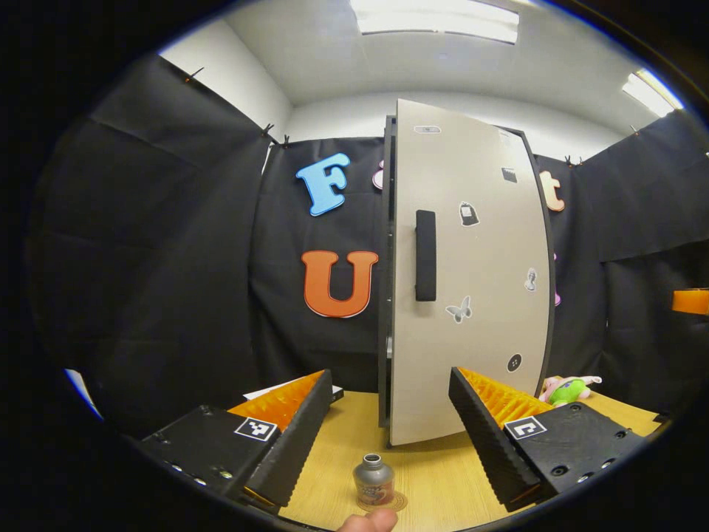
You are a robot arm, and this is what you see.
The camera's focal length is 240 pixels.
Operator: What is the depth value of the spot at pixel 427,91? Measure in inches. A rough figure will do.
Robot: About 53 in.
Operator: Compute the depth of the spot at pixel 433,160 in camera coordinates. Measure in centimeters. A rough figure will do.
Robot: I'd estimate 34 cm.
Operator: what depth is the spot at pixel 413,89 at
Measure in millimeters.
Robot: It's roughly 1379 mm from the lens.
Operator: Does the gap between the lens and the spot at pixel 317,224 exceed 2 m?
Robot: nope
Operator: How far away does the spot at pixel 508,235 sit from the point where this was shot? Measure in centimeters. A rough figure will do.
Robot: Approximately 35 cm.
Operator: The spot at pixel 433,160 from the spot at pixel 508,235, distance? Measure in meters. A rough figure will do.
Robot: That's roughly 0.20 m.
